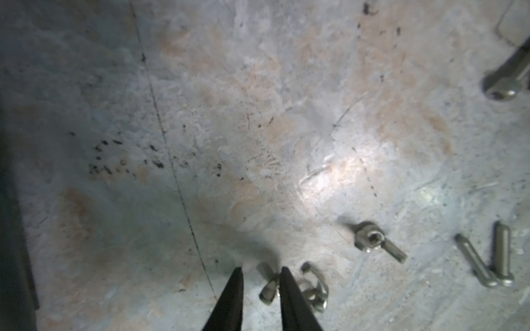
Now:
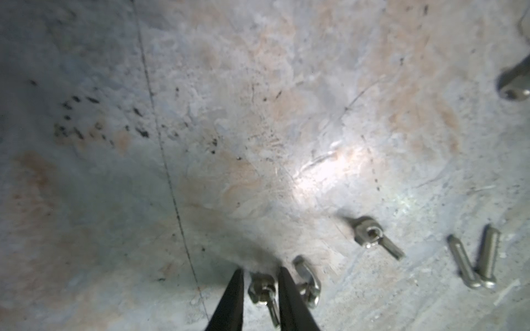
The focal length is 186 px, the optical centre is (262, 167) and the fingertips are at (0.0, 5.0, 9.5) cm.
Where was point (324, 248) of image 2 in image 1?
[329, 254]
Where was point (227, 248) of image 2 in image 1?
[238, 258]
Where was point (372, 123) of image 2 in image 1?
[361, 135]
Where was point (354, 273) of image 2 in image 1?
[362, 276]
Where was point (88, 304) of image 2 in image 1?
[122, 314]
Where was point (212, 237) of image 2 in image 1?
[223, 249]
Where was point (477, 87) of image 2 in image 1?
[462, 91]
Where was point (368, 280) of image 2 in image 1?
[378, 283]
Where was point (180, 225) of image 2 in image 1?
[195, 240]
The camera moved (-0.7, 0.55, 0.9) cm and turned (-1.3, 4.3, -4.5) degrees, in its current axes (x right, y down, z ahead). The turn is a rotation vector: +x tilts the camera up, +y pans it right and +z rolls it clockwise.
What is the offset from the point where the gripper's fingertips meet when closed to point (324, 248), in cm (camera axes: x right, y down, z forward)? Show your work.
Match in image 1: (329, 254)
Lens distortion: small
With the camera's turn undone = (329, 254) rotated by (1.3, -4.3, 4.5) degrees = (306, 251)
Disparity in x = 306 - 324 = -18 px
Pixels from centre = 306 - 262 = 44 px
Depth = (focal length * move right - pixels from centre * move ahead) / disparity = (186 * (-0.7) - 44 * 0.9) / (-18) = (-130.2 - 39.6) / (-18) = -169.8 / (-18) = 9.4 cm
Right of the camera ~ 3.1 cm
Down from the camera ~ 3.9 cm
Offset = (right, down, depth) - fingertips = (3.1, 3.9, 9.4) - (0.0, 5.0, 9.5) = (3.1, -1.1, -0.1) cm
Is that point where the fingertips would close? maybe
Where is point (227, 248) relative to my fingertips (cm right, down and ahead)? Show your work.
Match in image 1: (238, 258)
Lens distortion: small
With the camera's turn undone = (238, 258) rotated by (1.3, -4.3, 4.5) degrees = (217, 251)
Disparity in x = 217 - 227 = -10 px
Pixels from centre = 217 - 262 = -45 px
Depth = (focal length * move right - pixels from centre * move ahead) / disparity = (186 * (-0.7) - (-45) * 0.9) / (-10) = (-130.2 - (-40.5)) / (-10) = -89.7 / (-10) = 9.0 cm
Right of the camera ~ -1.7 cm
Down from the camera ~ 3.7 cm
Offset = (right, down, depth) - fingertips = (-1.7, 3.7, 9.0) - (0.0, 5.0, 9.5) = (-1.7, -1.3, -0.5) cm
Is that point where the fingertips would close? maybe
